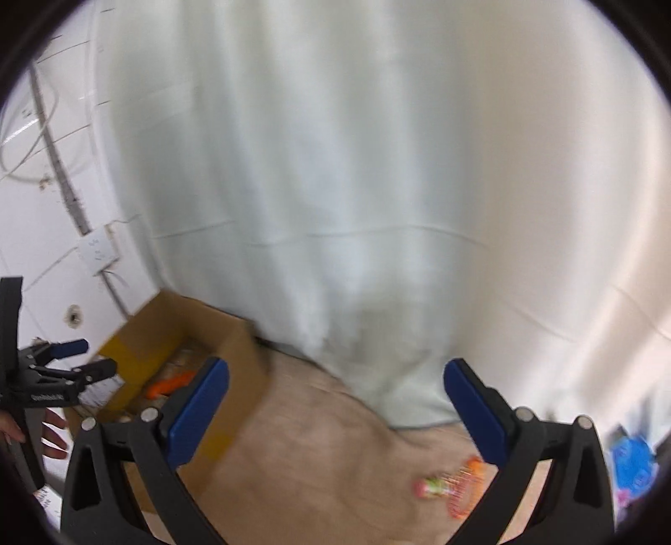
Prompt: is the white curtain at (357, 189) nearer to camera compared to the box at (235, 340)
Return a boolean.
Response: True

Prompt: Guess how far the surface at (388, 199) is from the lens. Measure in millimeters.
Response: Around 209 mm.

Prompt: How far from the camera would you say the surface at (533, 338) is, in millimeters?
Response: Looks like 147 mm.

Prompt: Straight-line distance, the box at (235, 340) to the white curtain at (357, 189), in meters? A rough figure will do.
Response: 0.24 m or so.

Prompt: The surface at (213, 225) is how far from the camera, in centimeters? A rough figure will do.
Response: It's roughly 26 cm from the lens.

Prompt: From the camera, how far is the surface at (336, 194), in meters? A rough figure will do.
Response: Estimated at 0.21 m.

